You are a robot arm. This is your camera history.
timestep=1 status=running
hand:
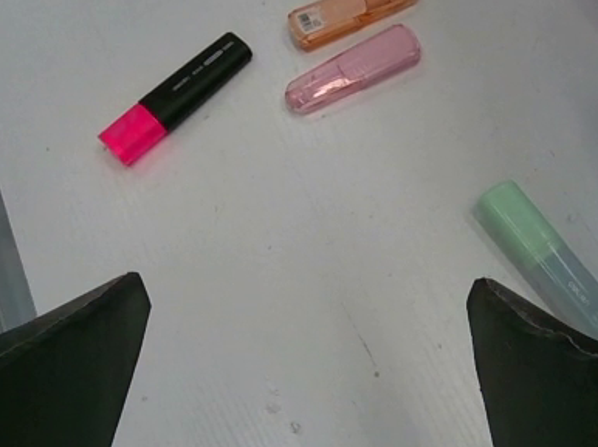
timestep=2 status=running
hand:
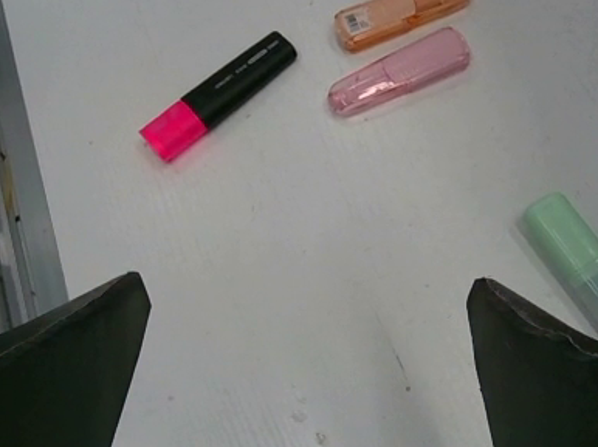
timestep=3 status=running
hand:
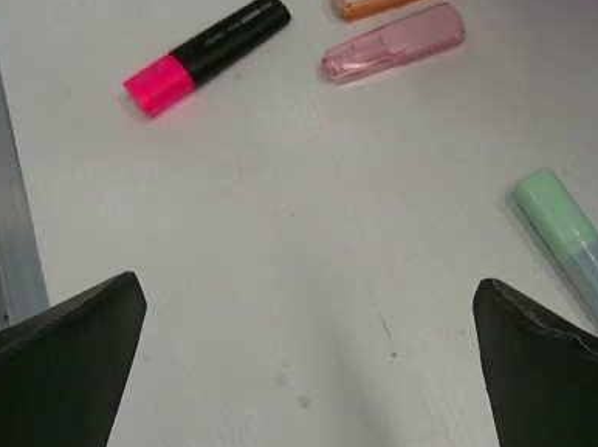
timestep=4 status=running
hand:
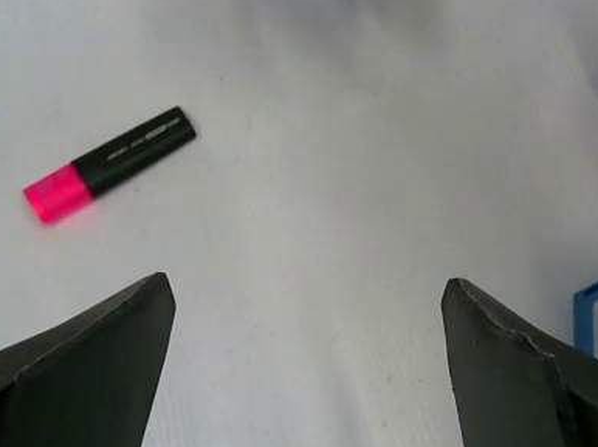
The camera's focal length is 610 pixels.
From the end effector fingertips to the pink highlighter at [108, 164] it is 25 cm.
